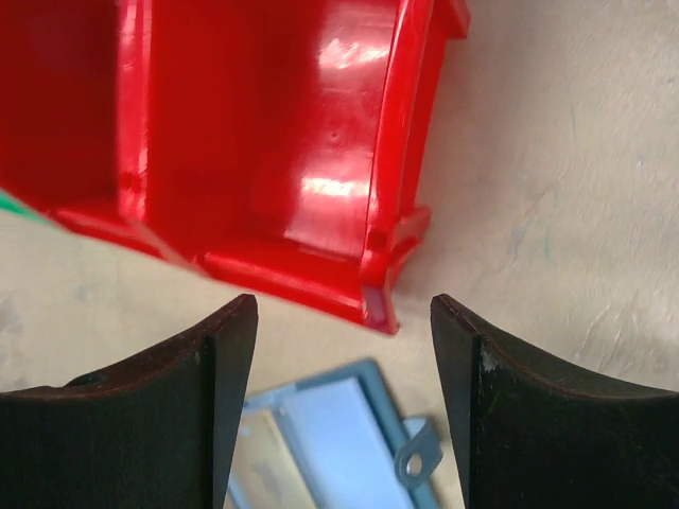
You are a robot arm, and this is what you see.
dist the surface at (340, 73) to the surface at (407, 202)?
About 8.3 cm apart.
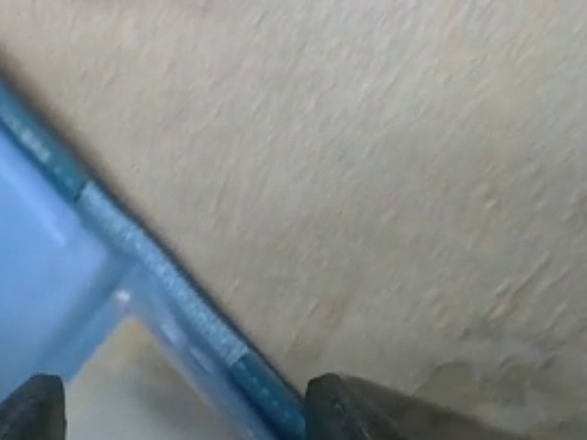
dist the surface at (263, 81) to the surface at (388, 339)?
About 4.7 cm apart.
